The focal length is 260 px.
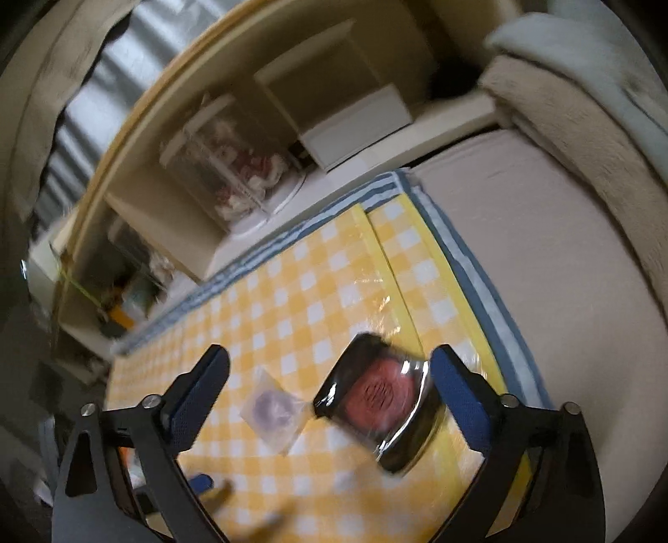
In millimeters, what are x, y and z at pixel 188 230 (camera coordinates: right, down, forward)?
(-256, -81, 419)

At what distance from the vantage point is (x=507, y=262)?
17.6 cm

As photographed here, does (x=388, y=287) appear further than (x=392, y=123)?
No

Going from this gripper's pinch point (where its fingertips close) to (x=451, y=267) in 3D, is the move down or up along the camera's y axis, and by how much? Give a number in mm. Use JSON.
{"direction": "up", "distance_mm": 42}

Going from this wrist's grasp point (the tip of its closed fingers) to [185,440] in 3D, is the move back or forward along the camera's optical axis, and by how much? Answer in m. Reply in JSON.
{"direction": "back", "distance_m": 0.066}

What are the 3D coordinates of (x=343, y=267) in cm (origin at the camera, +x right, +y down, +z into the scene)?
(1.4, -0.7, 24.1)

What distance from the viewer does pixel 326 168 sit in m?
0.377

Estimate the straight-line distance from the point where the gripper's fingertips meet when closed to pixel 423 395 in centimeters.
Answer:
6.4

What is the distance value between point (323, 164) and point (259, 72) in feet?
0.632

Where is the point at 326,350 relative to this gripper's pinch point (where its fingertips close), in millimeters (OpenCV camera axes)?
(-3, 27, 83)

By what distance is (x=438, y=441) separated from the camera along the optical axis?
127mm

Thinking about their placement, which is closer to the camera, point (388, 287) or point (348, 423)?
point (348, 423)

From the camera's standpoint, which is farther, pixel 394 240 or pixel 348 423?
pixel 394 240

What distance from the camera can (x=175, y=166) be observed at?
0.374 metres

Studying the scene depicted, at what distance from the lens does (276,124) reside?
0.383 m

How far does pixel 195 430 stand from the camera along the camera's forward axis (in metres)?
0.070

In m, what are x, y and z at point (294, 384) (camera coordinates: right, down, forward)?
(-0.030, 0.097, 0.212)

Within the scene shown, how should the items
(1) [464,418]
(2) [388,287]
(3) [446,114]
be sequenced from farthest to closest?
(3) [446,114]
(2) [388,287]
(1) [464,418]

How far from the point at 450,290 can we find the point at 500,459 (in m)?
0.151

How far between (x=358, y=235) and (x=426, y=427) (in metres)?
0.179

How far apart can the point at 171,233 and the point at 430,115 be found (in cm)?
47.0

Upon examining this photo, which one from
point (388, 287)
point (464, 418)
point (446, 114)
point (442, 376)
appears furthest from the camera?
point (446, 114)

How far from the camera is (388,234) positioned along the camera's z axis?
233 mm

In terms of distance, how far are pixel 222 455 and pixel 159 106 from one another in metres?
0.402

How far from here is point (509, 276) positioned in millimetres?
170

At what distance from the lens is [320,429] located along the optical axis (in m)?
0.177

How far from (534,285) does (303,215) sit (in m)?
0.283
